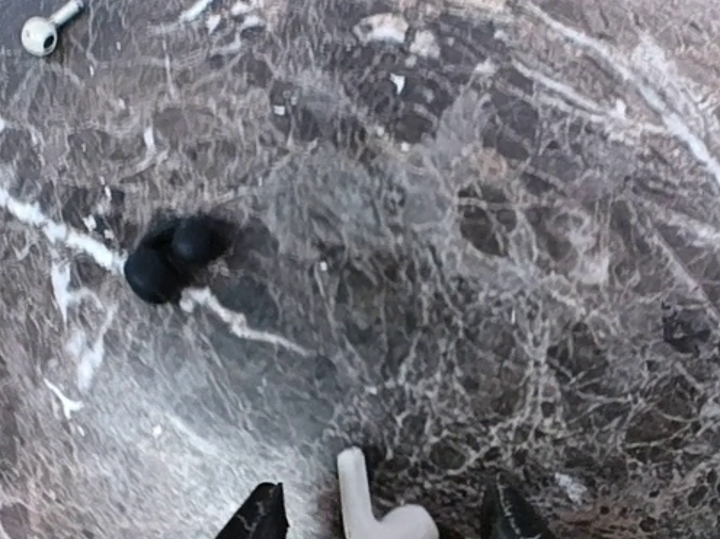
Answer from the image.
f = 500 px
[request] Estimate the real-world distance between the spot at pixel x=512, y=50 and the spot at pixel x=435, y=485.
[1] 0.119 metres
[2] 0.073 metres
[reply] [1]
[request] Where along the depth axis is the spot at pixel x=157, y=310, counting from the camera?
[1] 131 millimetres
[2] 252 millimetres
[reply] [1]
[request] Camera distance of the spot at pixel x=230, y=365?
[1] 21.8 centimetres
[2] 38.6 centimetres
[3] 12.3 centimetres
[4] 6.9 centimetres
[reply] [3]
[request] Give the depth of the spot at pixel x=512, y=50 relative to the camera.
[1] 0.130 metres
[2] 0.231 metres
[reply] [1]
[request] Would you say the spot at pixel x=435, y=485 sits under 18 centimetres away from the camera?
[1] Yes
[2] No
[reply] [1]
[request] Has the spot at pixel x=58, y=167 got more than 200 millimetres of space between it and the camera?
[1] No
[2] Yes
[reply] [1]
